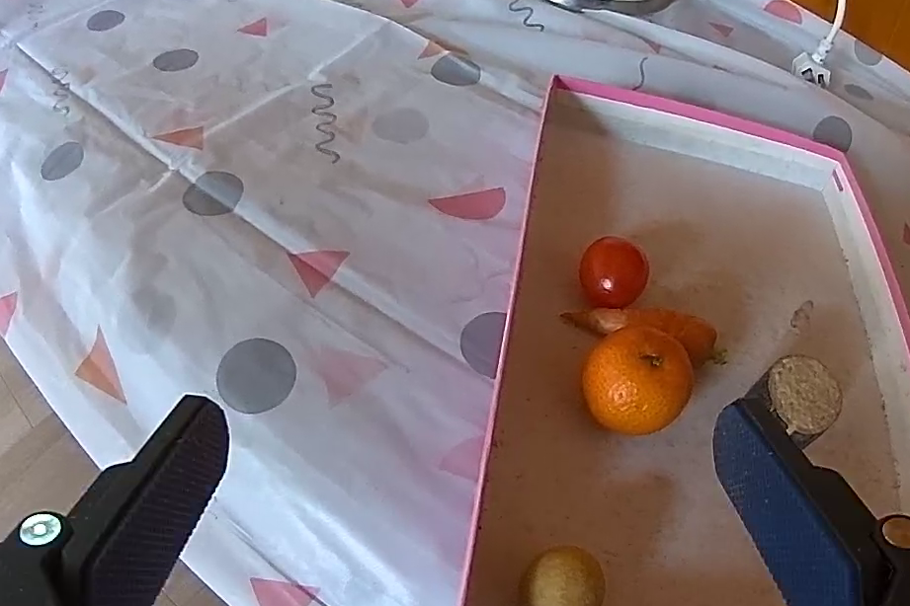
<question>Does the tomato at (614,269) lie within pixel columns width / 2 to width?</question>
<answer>Yes</answer>
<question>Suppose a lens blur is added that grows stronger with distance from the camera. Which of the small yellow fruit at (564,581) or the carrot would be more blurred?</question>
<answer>The carrot</answer>
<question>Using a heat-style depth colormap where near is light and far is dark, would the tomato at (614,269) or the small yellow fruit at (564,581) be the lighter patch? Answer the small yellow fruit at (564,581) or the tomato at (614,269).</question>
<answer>The small yellow fruit</answer>
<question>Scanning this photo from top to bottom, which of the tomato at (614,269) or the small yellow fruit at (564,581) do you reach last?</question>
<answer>The small yellow fruit</answer>
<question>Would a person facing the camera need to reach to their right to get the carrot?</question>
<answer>No</answer>
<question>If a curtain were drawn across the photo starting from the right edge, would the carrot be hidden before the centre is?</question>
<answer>Yes</answer>
